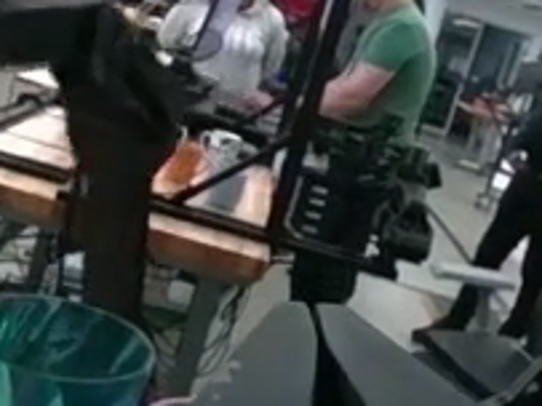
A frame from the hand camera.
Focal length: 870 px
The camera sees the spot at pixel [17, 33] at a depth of 41.3 centimeters.
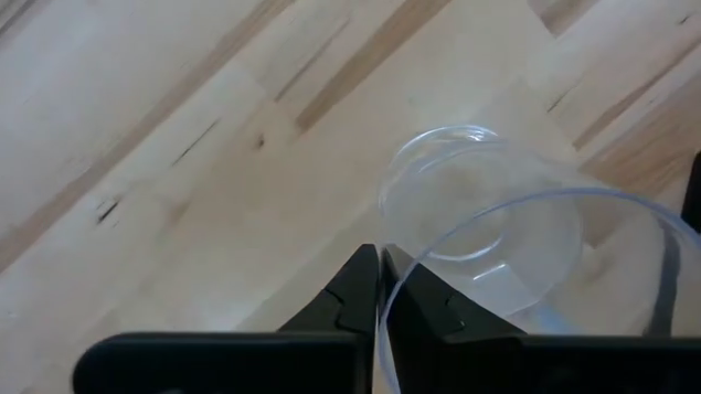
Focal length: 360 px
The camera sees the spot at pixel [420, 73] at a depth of 15.5 centimeters.
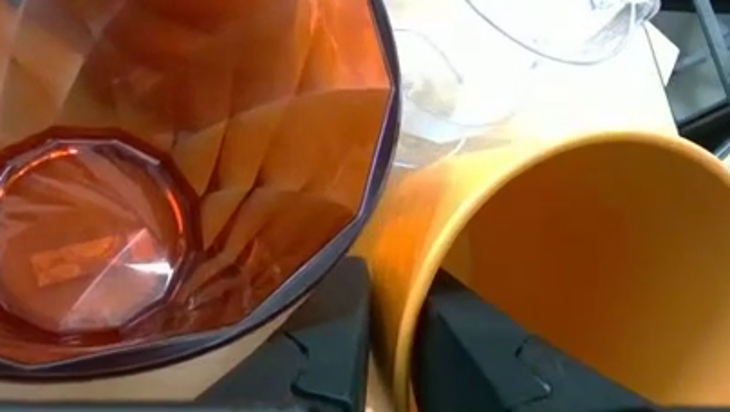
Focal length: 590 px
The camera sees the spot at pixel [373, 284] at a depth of 9.4 centimeters.
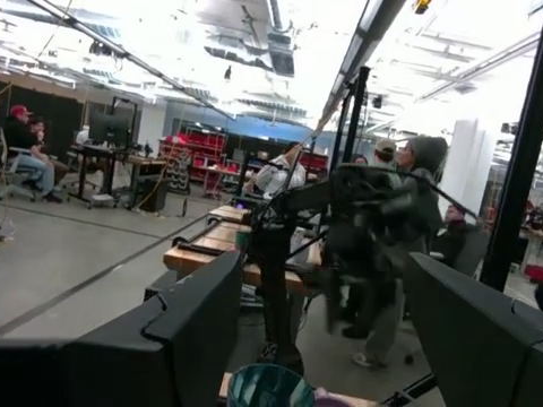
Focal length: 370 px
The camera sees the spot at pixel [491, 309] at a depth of 6.6 centimeters.
